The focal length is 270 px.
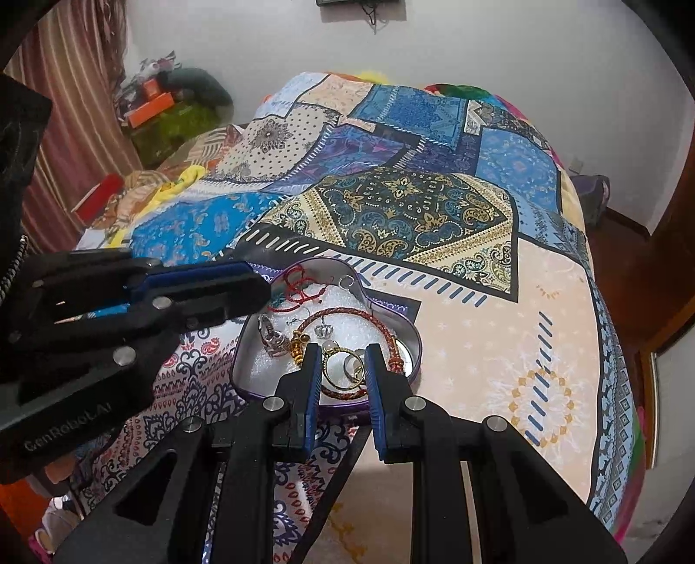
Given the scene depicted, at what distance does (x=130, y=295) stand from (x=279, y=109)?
1.994 ft

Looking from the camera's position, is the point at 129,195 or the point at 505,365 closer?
the point at 505,365

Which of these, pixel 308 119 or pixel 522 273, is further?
pixel 308 119

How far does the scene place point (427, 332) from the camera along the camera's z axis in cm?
16.7

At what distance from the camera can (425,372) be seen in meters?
0.15

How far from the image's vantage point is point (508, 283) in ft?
0.60

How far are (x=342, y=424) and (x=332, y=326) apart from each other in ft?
0.18

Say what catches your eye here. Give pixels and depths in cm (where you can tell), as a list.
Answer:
- heart-shaped purple tin (412, 360): 12.8 cm
- curtain (65, 129)
- crown charm (323, 330): 15.1 cm
- bedspread (434, 208): 22.6 cm
- braided red-brown bracelet (347, 312)

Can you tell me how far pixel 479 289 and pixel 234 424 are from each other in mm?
182

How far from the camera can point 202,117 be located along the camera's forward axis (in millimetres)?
1274

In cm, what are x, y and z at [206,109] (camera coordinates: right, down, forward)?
(-82.9, -111.4, 126.6)

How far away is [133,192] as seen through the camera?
0.71m

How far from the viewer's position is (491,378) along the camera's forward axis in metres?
0.14

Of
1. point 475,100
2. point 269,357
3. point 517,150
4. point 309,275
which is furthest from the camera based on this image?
point 475,100

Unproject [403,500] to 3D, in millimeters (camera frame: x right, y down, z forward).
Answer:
(33, 106, 99)

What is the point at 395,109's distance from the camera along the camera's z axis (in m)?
0.54

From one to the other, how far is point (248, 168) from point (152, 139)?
4.332 feet

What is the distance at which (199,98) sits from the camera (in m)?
1.16
